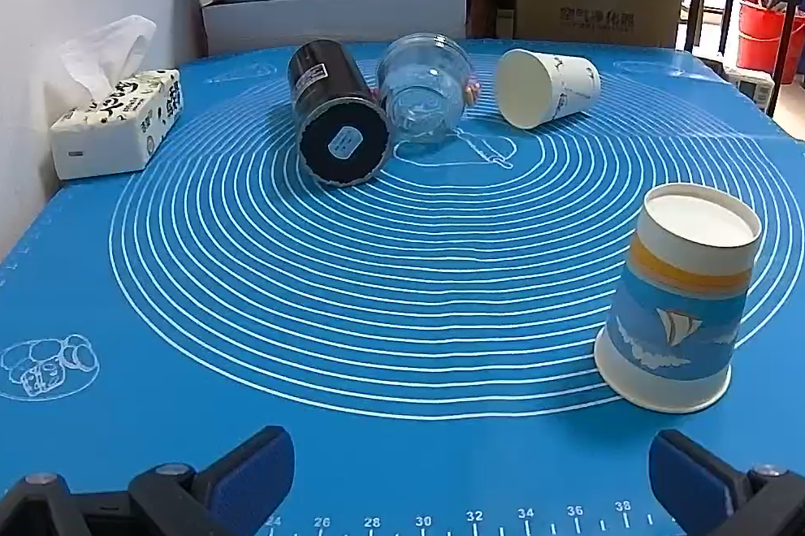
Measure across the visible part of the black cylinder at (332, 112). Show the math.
True span ≈ 5.6 cm
Edges: (298, 130), (372, 93)
Span in pixels = √((372 - 298)² + (130 - 93)²) = 83 px
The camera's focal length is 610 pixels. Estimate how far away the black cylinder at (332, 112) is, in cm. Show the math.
Depth = focal length × true span / span in pixels = 610 × 5.6 / 83 = 41.2 cm
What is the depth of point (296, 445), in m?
0.245
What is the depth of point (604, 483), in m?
0.234
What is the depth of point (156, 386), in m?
0.267
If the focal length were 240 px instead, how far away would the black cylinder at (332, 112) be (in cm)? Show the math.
Depth = focal length × true span / span in pixels = 240 × 5.6 / 83 = 16.2 cm
